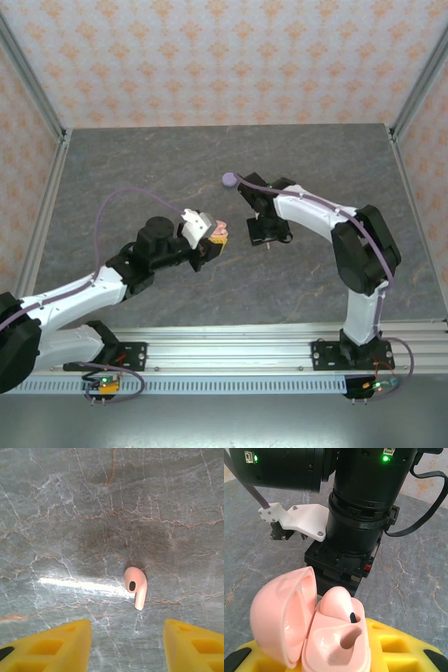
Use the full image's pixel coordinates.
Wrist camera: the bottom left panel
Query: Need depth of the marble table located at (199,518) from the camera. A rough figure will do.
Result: 4 inches
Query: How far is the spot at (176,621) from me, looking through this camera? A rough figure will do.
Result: 3 inches
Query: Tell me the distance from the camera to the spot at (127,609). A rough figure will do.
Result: 5 inches
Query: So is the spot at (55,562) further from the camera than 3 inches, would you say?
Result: yes
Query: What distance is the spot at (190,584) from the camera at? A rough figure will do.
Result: 5 inches
